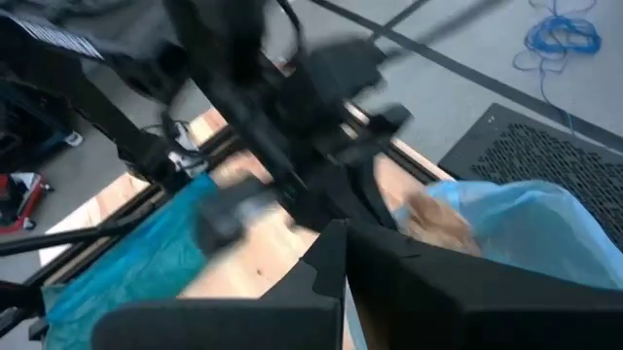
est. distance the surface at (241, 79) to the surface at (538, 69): 177 cm
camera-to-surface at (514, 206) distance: 29 cm
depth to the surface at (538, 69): 150 cm
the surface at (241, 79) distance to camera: 22 cm
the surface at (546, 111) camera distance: 138 cm
